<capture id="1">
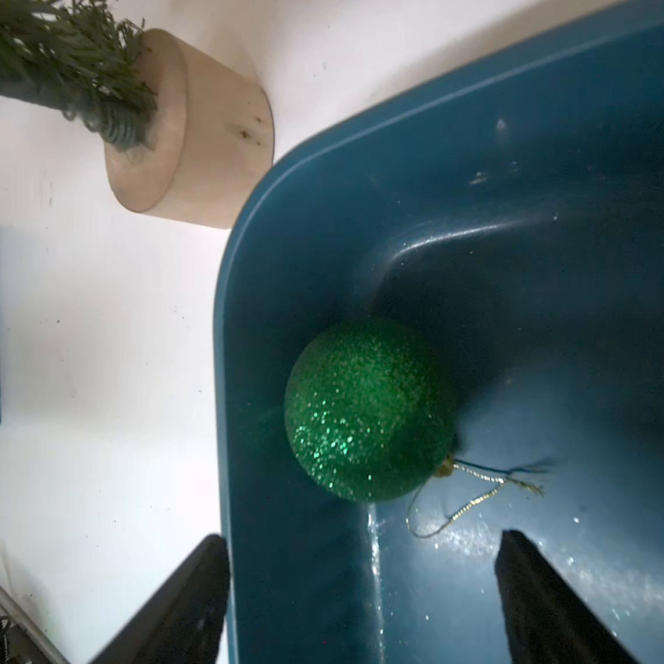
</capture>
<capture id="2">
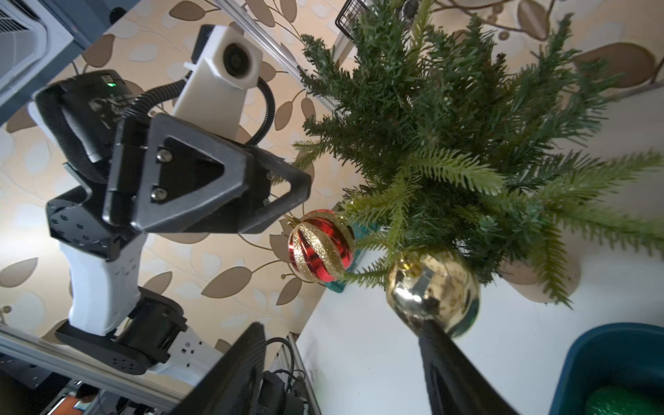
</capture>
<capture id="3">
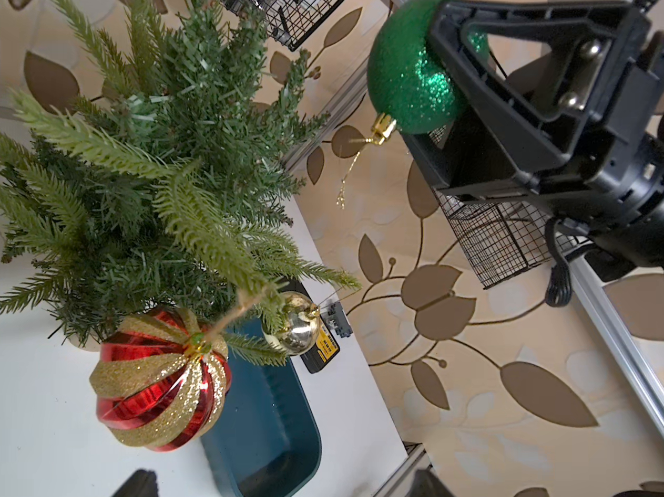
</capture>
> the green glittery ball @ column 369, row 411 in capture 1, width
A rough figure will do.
Somewhere near 5 cm.
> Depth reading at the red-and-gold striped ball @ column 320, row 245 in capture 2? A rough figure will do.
It's roughly 23 cm from the lens.
